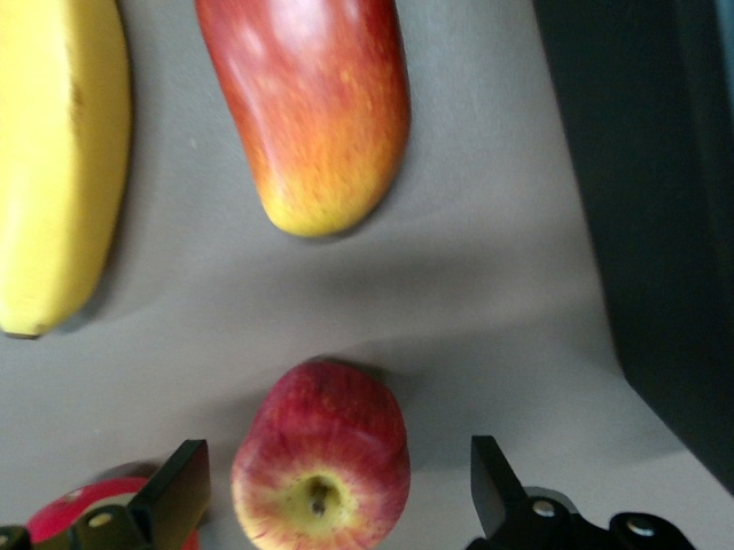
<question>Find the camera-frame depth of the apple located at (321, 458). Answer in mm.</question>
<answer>roughly 152mm</answer>
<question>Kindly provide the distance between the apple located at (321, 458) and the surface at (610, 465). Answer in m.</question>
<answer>roughly 0.15m</answer>
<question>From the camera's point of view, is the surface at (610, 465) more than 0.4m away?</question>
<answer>nope</answer>
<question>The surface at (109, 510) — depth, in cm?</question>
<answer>roughly 11cm</answer>
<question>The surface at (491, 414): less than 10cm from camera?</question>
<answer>nope</answer>
